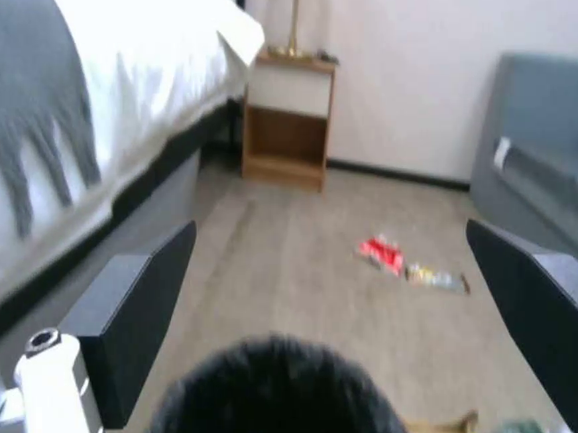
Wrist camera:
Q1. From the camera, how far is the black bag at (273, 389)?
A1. 39.6 cm or so.

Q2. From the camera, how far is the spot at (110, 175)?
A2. 57.0 cm or so.

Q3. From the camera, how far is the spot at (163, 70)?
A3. 74.9 cm or so.

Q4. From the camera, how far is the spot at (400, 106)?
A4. 174.3 cm or so.

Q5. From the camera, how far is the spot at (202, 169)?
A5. 165.6 cm or so.

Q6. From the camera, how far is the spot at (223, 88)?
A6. 122.2 cm or so.

